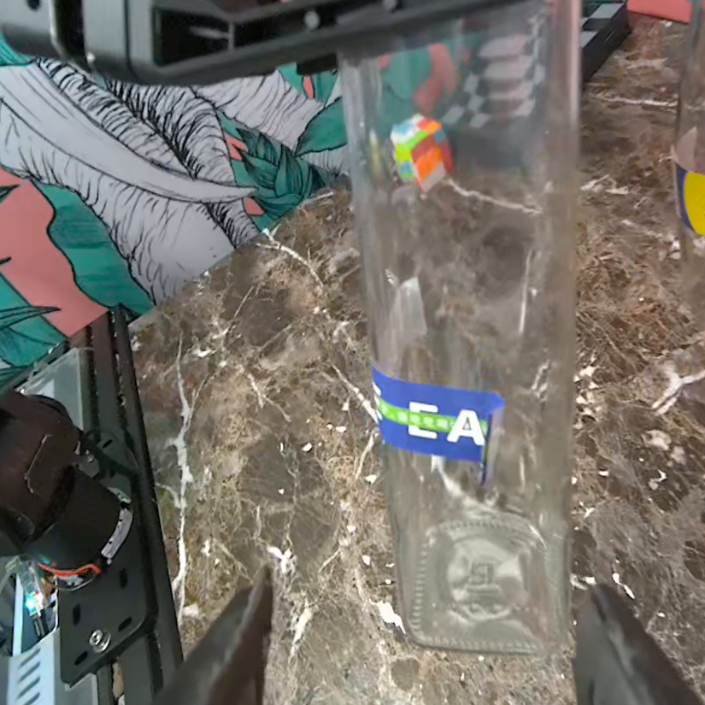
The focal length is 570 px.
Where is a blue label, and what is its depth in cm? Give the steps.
Position in the image: (434, 420)
Edges: (378, 407), (492, 430)
Size in pixels = √((492 − 378)² + (430 − 407)²) = 116 px
Physical size ≈ 3.1 cm
Depth = focal length × physical size / size in pixels = 570 × 3.1 / 116 = 15.2 cm
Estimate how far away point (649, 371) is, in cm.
39.6
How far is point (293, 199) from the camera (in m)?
0.77
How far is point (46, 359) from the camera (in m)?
0.69
